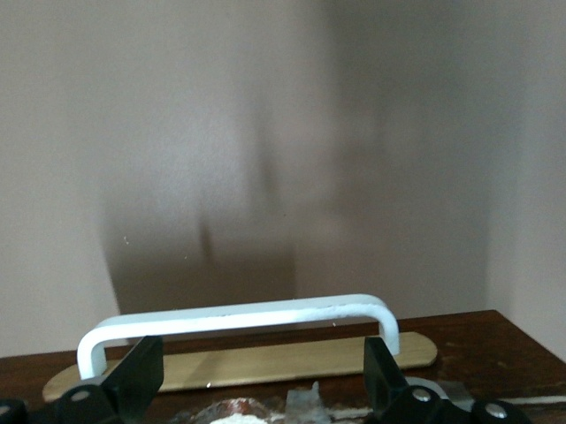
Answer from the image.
Tell me the distance from the viewpoint to the handle seen at (240,319).
Options: 32.1 inches | 14.8 inches | 3.2 inches | 6.8 inches
6.8 inches

Tell me which of the spot at (283,333) and the spot at (78,115) is more distant from the lens.
Options: the spot at (78,115) | the spot at (283,333)
the spot at (78,115)

What is the distance between the camera and the spot at (126,141)?
Options: 11.5 inches | 20.2 inches
11.5 inches

quick q: the spot at (171,142) farther from cam than the spot at (202,390)?
Options: Yes | No
Yes

From where this photo was taken, how far away is the spot at (268,158)?
Options: 1.3 inches | 5.6 inches | 11.7 inches | 2.7 inches
11.7 inches

Let me know the depth of the spot at (341,106).
Options: 11.3 inches | 5.4 inches | 23.7 inches | 2.6 inches
11.3 inches

